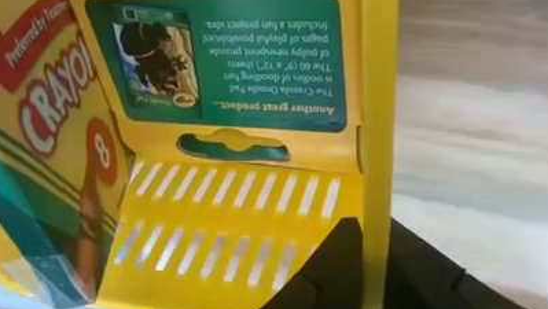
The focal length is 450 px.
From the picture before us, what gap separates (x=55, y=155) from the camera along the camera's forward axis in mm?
123

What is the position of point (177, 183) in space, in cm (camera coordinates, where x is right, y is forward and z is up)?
(-3.2, 15.5, -1.0)

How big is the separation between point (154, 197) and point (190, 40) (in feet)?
0.179

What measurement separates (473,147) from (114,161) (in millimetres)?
118

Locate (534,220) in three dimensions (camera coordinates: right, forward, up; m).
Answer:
(0.099, 0.157, -0.025)

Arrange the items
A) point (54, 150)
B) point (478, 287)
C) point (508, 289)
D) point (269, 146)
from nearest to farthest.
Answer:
1. point (478, 287)
2. point (54, 150)
3. point (269, 146)
4. point (508, 289)

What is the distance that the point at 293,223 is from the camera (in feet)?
0.458

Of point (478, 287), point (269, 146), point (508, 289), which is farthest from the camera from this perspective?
point (508, 289)

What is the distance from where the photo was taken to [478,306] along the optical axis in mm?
60

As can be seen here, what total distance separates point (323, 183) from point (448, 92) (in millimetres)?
49

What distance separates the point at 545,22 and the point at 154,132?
0.122 metres

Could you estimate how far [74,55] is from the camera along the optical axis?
0.134 m

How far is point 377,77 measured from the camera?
62 millimetres

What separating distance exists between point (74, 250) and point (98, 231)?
0.47 inches

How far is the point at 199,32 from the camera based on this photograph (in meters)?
0.127

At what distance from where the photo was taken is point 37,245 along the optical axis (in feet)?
0.387

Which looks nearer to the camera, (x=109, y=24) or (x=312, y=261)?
(x=312, y=261)

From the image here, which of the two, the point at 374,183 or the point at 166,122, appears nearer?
the point at 374,183

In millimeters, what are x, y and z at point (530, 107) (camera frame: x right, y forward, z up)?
(79, 128, 14)

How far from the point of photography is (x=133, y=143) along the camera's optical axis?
0.157 metres

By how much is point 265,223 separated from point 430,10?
80 millimetres

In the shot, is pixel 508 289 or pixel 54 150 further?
pixel 508 289

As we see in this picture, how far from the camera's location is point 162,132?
152 millimetres
